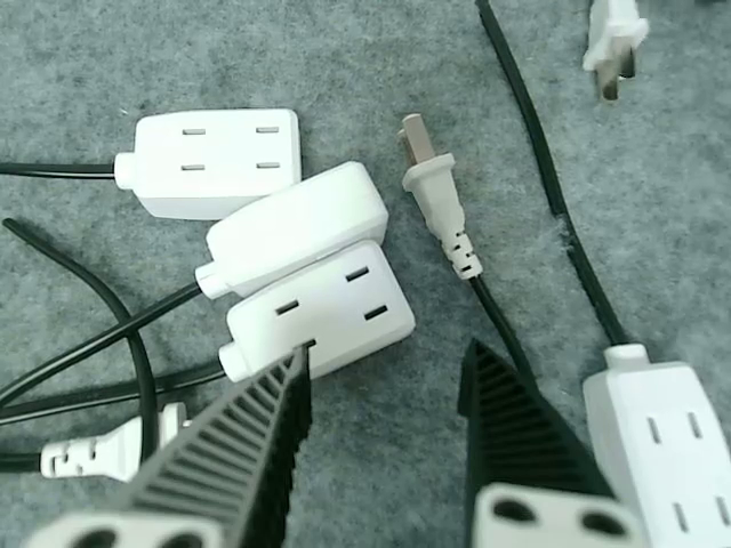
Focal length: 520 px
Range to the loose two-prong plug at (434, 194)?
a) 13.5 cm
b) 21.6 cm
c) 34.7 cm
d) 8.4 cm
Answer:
a
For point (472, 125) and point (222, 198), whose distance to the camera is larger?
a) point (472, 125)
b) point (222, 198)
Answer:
a
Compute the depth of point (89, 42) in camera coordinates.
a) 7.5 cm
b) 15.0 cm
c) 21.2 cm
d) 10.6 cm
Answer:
b
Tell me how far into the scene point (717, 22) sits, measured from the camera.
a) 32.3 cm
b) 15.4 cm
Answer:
b
